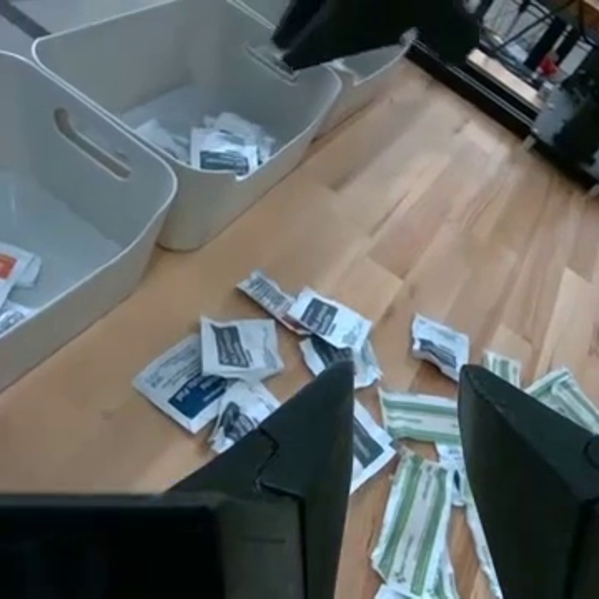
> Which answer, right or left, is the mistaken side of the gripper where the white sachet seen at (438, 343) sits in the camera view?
left
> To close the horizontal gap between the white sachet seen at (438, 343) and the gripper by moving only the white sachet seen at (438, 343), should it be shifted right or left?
left
